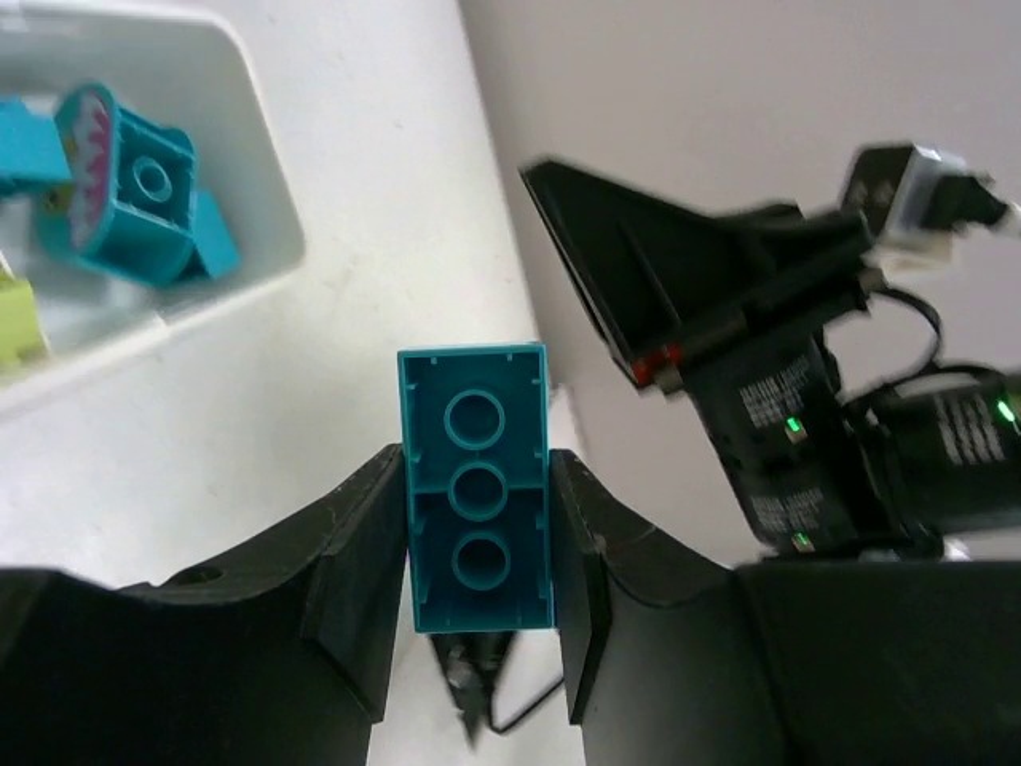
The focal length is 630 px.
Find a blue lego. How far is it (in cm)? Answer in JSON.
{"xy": [473, 399], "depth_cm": 13.9}
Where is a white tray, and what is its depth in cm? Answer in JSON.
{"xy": [176, 64], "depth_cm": 23.1}
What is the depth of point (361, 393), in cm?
38.3
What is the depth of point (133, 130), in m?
0.21
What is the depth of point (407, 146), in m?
0.46
